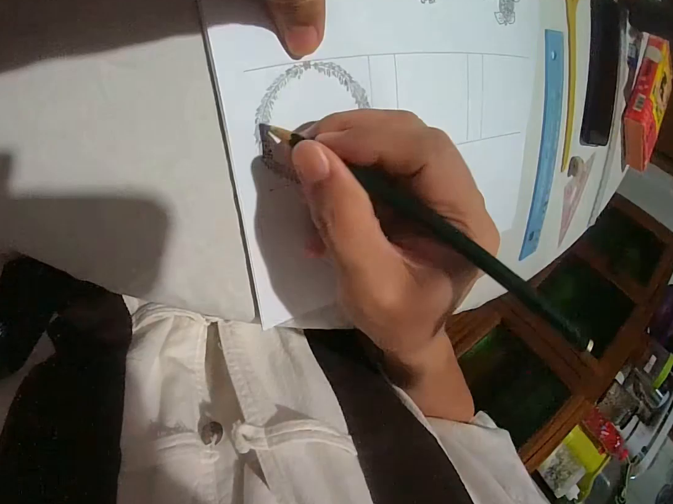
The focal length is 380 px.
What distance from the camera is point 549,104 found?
0.255m

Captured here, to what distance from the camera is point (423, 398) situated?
0.280 metres

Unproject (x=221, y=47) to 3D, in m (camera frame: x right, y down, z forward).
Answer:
(-0.039, -0.079, 0.126)

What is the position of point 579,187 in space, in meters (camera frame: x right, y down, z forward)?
(0.274, -0.070, 0.351)

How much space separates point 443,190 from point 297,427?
0.133m

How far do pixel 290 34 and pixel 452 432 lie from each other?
27.9cm

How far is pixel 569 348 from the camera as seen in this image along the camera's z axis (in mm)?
749

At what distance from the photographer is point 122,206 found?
138 mm

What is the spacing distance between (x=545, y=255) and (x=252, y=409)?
346mm

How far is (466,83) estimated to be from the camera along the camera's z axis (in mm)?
200

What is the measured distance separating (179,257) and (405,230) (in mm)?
101

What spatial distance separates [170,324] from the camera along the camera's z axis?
23.0 cm

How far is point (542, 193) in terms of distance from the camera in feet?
1.009

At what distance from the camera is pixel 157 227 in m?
0.150

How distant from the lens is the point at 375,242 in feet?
0.478

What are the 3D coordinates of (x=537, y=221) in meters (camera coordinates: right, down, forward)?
(0.195, -0.030, 0.325)

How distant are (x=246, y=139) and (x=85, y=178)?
0.226 ft
